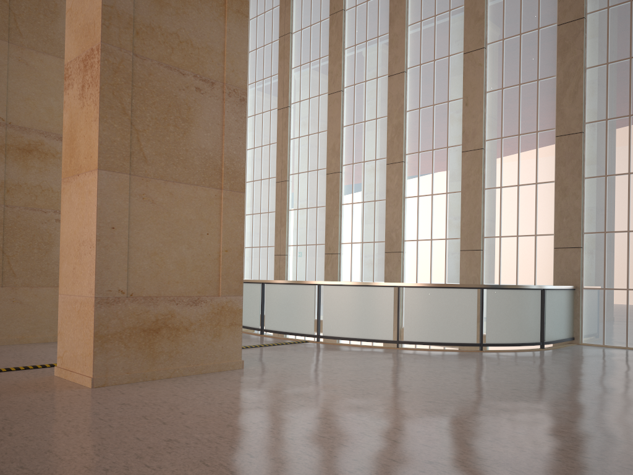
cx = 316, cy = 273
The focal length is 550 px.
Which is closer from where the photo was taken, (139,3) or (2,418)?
(2,418)

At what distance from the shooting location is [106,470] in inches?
199

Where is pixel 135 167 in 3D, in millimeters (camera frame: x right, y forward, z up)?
(-3084, 9330, 1808)

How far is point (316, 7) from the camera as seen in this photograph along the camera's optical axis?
81.5 feet

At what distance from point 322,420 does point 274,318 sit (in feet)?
32.8

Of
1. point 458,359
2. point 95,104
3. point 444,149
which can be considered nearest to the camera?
point 95,104

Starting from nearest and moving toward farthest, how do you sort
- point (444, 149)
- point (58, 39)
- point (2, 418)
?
point (2, 418) → point (58, 39) → point (444, 149)

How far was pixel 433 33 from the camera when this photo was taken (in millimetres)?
20526

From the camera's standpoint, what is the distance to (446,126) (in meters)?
20.0

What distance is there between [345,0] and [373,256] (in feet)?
36.7

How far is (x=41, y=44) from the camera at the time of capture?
14468 millimetres

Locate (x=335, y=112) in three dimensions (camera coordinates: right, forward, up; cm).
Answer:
(84, 2368, 697)

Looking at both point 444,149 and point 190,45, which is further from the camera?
point 444,149

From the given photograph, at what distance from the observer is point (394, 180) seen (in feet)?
70.3

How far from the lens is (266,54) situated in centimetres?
2725

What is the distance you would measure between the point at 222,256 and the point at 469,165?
11735mm

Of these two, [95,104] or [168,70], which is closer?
[95,104]

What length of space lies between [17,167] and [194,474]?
12073 mm

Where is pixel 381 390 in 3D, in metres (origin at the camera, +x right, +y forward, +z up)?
(1.08, 9.04, -1.94)

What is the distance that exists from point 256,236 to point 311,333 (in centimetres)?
1241

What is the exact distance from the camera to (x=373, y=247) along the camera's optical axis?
22295 mm

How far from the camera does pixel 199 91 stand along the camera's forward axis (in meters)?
10.3

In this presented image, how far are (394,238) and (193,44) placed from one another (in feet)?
41.9
